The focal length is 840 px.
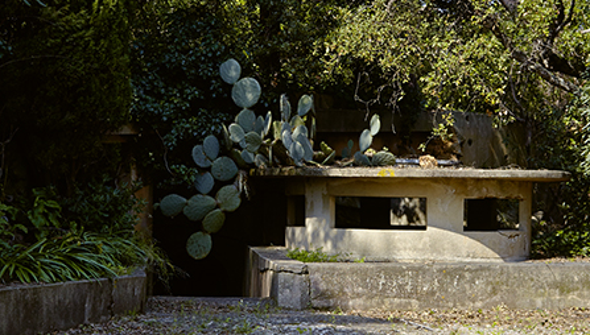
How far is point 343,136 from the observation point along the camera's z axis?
40.3ft

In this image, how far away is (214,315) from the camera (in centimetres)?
738

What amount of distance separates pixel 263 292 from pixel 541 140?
15.3 feet

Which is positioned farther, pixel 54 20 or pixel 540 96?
pixel 540 96

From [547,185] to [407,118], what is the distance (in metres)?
2.08

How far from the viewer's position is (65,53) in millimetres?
7205

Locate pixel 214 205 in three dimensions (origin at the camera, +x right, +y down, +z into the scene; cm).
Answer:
(-91, 42, 947)

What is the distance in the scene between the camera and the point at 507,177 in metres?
9.08

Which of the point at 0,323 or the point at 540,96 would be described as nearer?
the point at 0,323

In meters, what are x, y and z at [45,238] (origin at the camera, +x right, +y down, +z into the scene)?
(-2.11, 0.60, 7.05)

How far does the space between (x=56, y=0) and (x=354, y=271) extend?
145 inches

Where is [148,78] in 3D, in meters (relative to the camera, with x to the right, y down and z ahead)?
(-1.74, -1.06, 9.90)

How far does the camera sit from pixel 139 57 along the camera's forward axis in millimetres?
9755

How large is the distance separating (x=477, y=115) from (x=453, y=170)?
9.71 ft

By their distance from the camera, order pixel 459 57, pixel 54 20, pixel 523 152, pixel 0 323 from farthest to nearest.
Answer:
pixel 523 152 > pixel 459 57 > pixel 54 20 > pixel 0 323

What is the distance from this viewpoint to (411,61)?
32.9 feet

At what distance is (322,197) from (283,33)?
262 centimetres

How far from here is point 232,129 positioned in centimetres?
936

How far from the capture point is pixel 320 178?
9175 millimetres

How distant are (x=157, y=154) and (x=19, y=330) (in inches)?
176

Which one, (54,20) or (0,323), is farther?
(54,20)

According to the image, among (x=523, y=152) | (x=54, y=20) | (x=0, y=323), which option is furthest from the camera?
(x=523, y=152)

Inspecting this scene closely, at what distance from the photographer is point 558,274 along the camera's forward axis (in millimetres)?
8237
